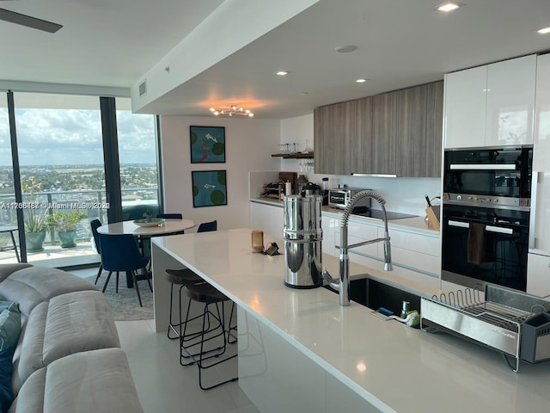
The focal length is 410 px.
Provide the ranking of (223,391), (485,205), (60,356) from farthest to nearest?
(485,205), (223,391), (60,356)

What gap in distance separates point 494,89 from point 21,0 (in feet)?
11.3

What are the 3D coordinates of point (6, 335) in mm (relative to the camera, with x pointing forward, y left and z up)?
(2021, 1317, -630)

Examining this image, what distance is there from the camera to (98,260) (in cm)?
637

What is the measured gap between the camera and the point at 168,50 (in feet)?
13.2

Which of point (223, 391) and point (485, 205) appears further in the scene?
point (485, 205)

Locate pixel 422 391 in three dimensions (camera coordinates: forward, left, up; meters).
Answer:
(1.12, -0.40, -0.50)

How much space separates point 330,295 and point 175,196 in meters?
4.82

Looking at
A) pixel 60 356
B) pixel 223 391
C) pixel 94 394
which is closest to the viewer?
pixel 94 394

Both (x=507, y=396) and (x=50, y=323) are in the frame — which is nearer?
(x=507, y=396)

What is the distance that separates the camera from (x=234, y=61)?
3.03m

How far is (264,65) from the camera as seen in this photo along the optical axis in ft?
10.4

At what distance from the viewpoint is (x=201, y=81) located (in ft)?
12.2

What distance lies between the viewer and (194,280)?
124 inches

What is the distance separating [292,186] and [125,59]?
3405mm

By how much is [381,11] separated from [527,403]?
182 centimetres

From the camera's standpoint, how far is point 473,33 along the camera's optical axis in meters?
2.45

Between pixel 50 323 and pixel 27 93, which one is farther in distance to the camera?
pixel 27 93

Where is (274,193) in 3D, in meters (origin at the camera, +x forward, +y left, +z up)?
(6.93, 0.01, 0.22)

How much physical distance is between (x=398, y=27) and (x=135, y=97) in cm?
431

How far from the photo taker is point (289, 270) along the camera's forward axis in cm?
208

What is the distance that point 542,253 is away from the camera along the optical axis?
2.92 m

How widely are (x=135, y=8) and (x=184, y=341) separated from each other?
8.77 ft
